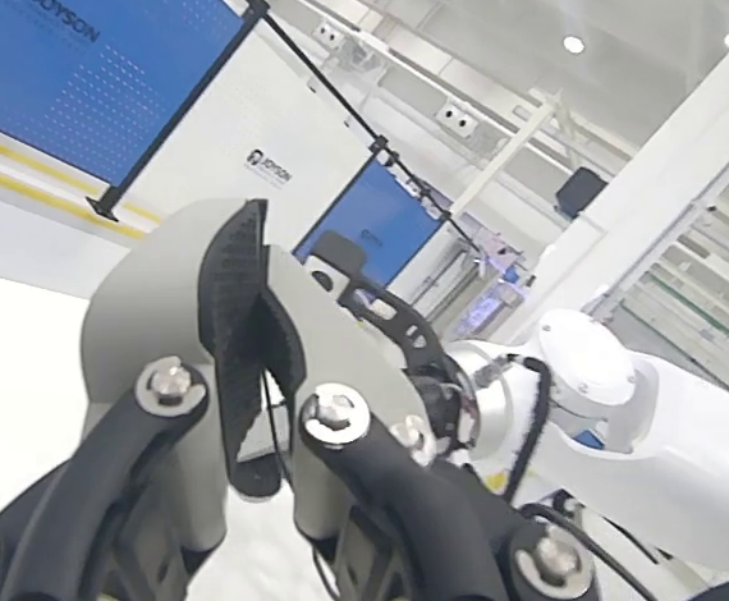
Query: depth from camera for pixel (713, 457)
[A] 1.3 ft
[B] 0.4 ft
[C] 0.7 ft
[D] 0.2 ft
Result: [A] 1.3 ft
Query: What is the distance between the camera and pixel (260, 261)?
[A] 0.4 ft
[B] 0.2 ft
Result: [A] 0.4 ft
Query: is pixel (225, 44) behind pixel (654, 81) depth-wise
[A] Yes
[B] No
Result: [B] No
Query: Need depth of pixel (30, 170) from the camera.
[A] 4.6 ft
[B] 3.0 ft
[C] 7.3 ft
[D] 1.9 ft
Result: [C] 7.3 ft
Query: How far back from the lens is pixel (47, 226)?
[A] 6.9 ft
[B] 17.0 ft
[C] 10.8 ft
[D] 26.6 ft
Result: [A] 6.9 ft
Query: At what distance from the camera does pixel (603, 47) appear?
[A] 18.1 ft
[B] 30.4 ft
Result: [A] 18.1 ft
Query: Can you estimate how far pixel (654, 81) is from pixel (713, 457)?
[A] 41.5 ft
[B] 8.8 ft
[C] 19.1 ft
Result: [C] 19.1 ft
